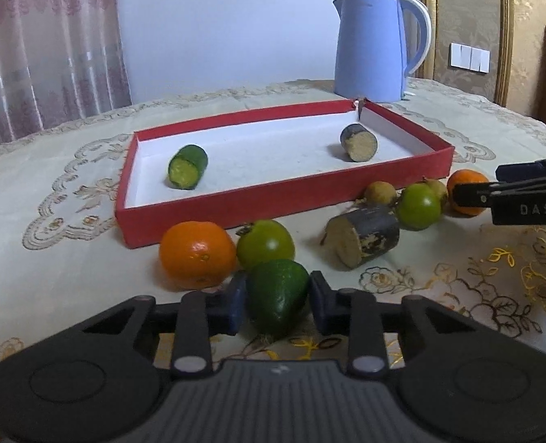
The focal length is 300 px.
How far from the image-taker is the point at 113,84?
3.726ft

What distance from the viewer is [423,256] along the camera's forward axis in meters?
0.186

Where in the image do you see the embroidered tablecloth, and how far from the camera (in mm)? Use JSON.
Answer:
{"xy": [45, 271], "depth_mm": 186}

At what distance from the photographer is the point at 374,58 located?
499 mm

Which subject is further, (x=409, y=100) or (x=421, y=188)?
(x=409, y=100)

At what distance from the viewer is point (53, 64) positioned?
29.45 inches

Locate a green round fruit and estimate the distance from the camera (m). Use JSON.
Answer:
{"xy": [265, 244], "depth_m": 0.168}

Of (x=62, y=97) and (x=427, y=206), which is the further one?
(x=62, y=97)

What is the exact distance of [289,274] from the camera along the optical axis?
0.454 feet

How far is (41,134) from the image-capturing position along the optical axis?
1.695 feet

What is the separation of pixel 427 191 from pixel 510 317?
0.373 feet

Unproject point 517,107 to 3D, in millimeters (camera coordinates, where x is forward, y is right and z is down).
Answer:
(872, 1000, -451)

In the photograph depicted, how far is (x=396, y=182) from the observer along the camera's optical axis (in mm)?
254

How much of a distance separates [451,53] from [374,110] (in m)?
0.799

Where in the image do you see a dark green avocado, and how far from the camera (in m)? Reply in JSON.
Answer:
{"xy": [277, 294], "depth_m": 0.131}

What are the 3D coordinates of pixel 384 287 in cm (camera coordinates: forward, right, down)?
(16.7, 6.5, 3.9)

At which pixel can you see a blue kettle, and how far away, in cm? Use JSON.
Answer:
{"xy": [375, 52], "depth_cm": 49.3}

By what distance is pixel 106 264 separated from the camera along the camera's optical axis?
19.6cm

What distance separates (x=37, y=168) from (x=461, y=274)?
0.529 meters

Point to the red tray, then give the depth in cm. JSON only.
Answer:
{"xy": [289, 198], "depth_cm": 22.4}

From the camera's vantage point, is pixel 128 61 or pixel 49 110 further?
pixel 128 61

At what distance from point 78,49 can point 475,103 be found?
1368mm
